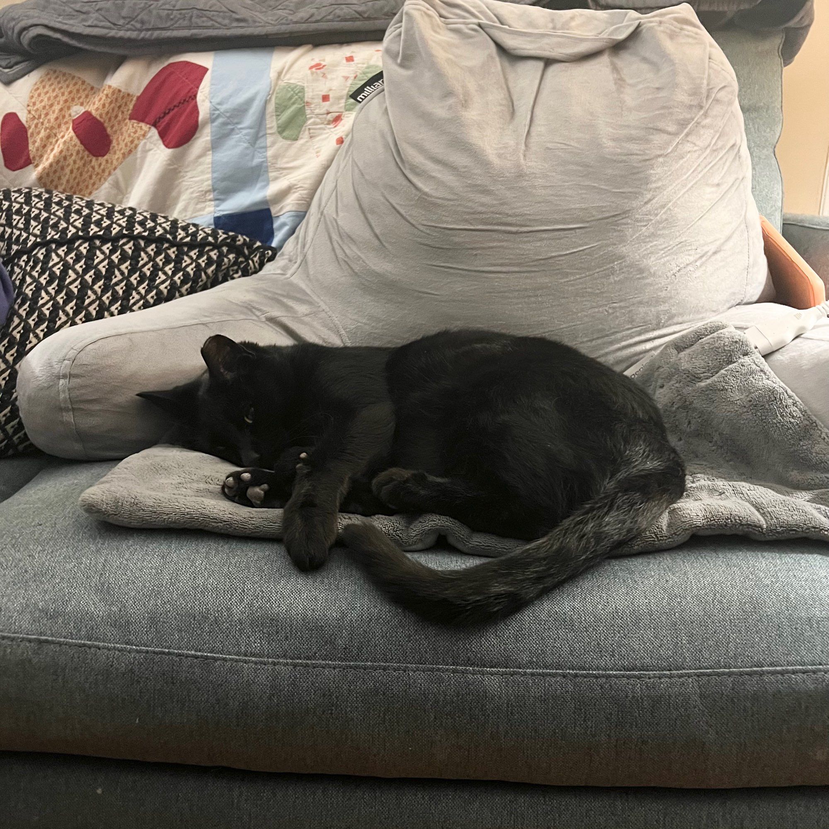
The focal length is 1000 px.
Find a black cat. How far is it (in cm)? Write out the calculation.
Pixel: (438, 455)
Edge pixels: (144, 397), (683, 488)
Apparent span = sqrt((683 - 144)**2 + (488 - 397)**2) = 547 px
Actual span ~ 44.0 cm
Distance = focal length * actual span / apparent span = 1000 * 44.0 / 547 = 80.4 cm
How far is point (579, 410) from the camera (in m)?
0.79
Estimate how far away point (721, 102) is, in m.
0.97
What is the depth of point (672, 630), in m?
0.68
